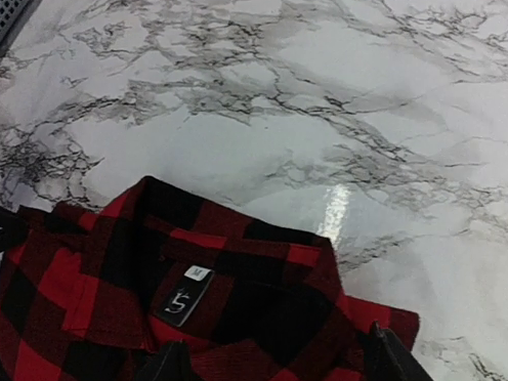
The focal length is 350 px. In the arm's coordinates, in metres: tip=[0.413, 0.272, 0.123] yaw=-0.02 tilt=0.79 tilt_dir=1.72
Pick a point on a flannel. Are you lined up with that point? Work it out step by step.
Flannel: pixel (269, 335)
Where the gripper would land if lowered straight down: (291, 333)
Gap right in the picture ≈ -0.010 m
Gap up in the picture ≈ -0.001 m
Picture right, in the arm's axes = (cos(yaw), sin(yaw)) = (cos(-0.02), sin(-0.02)) = (1.000, -0.020)
Picture up, in the arm's axes = (-sin(yaw), cos(yaw)) = (0.020, 1.000)
Move = gap right * picture right + gap up * picture up = -0.010 * (1.000, -0.020) + (-0.001) * (0.020, 1.000) = (-0.010, -0.001) m
New position = tip + move = (0.413, 0.272) + (-0.010, -0.001) = (0.403, 0.271) m
Distance to move = sqrt((-0.010)^2 + (-0.001)^2) = 0.010 m
Lined up (within 0.02 m)? 0.010 < 0.02, so yes
